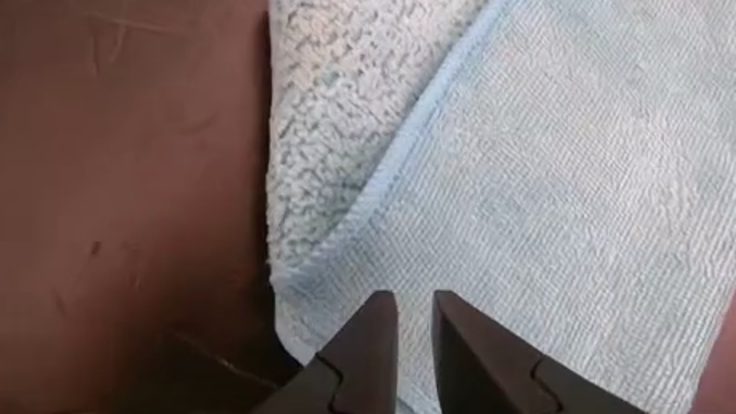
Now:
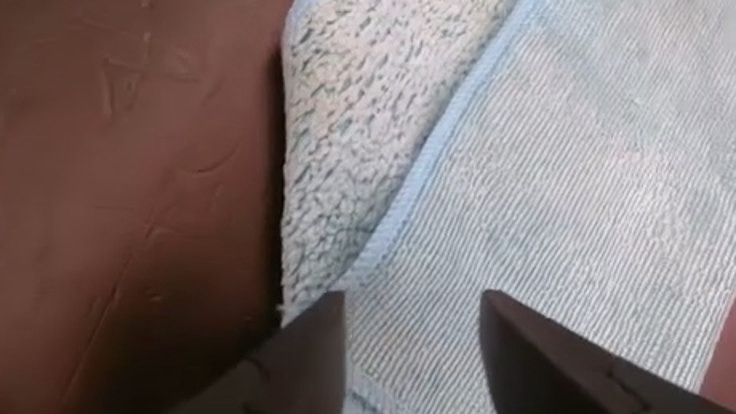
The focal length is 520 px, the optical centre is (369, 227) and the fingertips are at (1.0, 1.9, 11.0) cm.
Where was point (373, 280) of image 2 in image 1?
[365, 235]
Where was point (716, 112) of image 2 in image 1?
[726, 79]
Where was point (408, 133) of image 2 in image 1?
[399, 91]
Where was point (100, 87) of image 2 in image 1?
[85, 39]
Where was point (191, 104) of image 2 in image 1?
[178, 61]
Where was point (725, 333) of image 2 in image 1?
[734, 305]
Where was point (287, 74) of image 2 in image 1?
[273, 30]
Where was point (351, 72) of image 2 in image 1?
[337, 26]
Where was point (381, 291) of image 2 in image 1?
[372, 247]
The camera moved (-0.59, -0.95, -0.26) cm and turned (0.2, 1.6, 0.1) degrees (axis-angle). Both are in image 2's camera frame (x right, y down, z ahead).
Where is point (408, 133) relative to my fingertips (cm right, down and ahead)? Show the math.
Same point in image 1: (399, 91)
Lens distortion: small
Without the rotation = (399, 91) rotated by (-0.2, -1.6, -0.1) degrees = (384, 93)
Parallax in y = 93 - 133 = -40 px
Pixels from centre = 93 - 227 = -134 px
Depth = (focal length · move down - pixels from centre · move ahead) / parallax = (520 · (-0.95) - (-134) · (-0.26)) / (-40) = (-494 - 34.84) / (-40) = -528.84 / (-40) = 13.2 cm
Right of the camera = (x - centre x) · depth / focal length = (408 - 369) · 13.2 / 520 = 1.0 cm
Down from the camera = (y - centre y) · depth / focal length = (133 - 227) · 13.2 / 520 = -2.4 cm
Offset = (right, down, depth) - fingertips = (1.0, -2.4, 13.2) - (1.0, 1.9, 11.0) = (0.0, -4.3, 2.2) cm
Between the fingers? no
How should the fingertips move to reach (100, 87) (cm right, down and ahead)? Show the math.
Same point in image 1: (85, 39)
Lens distortion: small
Without the rotation = (85, 39) rotated by (-0.2, -1.6, -0.1) degrees = (66, 39)
Parallax in y = 39 - 87 = -48 px
Pixels from centre = 39 - 227 = -188 px
Depth = (focal length · move down - pixels from centre · move ahead) / parallax = (520 · (-0.95) - (-188) · (-0.26)) / (-48) = (-494 - 48.88) / (-48) = -542.88 / (-48) = 11.3 cm
Right of the camera = (x - centre x) · depth / focal length = (100 - 369) · 11.3 / 520 = -5.8 cm
Down from the camera = (y - centre y) · depth / focal length = (87 - 227) · 11.3 / 520 = -3.0 cm
Offset = (right, down, depth) - fingertips = (-5.8, -3.0, 11.3) - (1.0, 1.9, 11.0) = (-6.8, -4.9, 0.3) cm
Between the fingers? no
